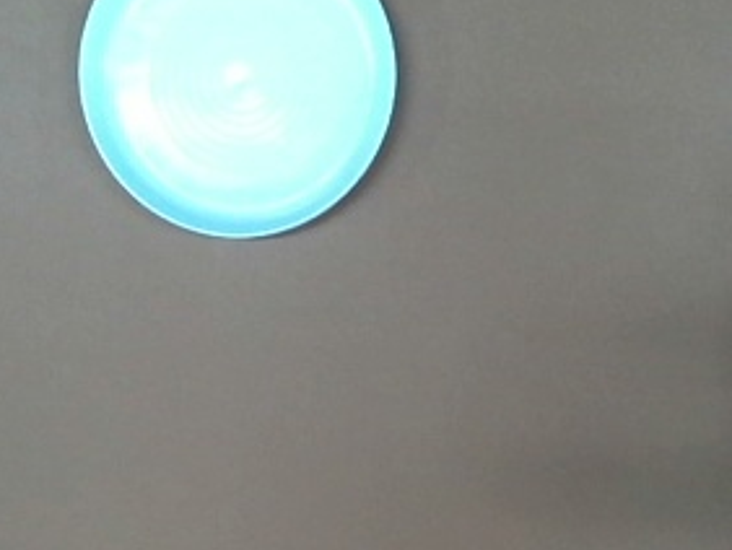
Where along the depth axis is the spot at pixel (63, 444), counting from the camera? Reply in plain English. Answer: Seen from the camera, the spot at pixel (63, 444) lies at a depth of 64 cm.
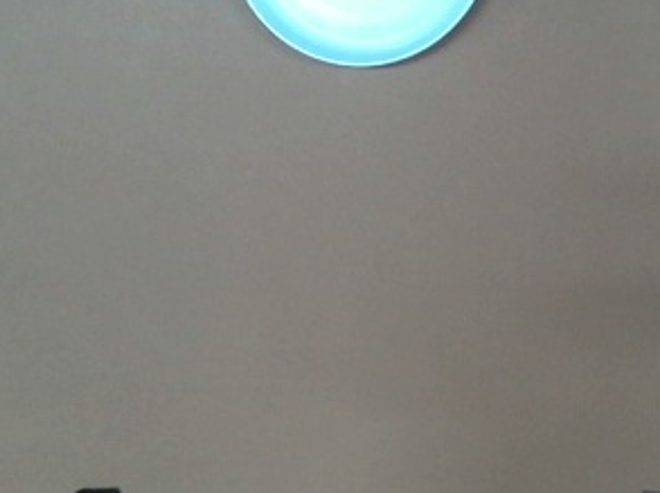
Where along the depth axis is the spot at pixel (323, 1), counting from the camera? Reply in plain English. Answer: Seen from the camera, the spot at pixel (323, 1) lies at a depth of 62 cm.
